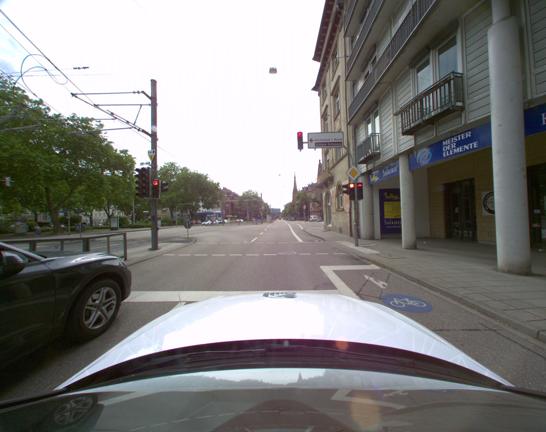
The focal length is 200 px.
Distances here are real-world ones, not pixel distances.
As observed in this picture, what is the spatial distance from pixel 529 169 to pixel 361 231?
693cm

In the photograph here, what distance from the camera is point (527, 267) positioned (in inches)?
180

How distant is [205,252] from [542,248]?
13218 mm

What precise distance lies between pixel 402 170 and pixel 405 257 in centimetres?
386

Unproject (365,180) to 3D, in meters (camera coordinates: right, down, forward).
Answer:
(5.28, -2.03, 12.15)

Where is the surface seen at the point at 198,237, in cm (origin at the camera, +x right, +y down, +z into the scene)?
(-607, 177, 1594)

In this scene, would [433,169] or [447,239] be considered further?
[433,169]

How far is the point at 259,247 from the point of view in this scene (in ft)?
33.8

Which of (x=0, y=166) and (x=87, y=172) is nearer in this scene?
(x=0, y=166)

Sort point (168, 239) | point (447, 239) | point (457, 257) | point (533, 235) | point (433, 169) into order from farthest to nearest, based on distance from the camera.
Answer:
point (168, 239) > point (433, 169) > point (447, 239) > point (533, 235) > point (457, 257)

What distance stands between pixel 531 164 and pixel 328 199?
14.2m

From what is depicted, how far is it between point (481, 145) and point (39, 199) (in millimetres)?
54622

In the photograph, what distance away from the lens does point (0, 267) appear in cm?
171

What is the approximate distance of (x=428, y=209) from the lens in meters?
12.1

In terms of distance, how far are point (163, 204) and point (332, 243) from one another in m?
81.4

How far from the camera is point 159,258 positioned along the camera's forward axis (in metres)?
7.49

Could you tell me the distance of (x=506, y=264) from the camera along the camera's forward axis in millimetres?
4695

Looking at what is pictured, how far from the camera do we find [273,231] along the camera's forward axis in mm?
23604

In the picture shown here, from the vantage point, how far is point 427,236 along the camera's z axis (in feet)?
39.1

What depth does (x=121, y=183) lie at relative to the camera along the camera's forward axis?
1398 inches

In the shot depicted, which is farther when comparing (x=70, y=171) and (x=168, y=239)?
(x=70, y=171)

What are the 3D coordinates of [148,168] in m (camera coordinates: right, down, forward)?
(-5.66, -2.02, 9.02)

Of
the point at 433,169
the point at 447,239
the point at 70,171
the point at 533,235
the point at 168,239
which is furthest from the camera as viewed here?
the point at 70,171
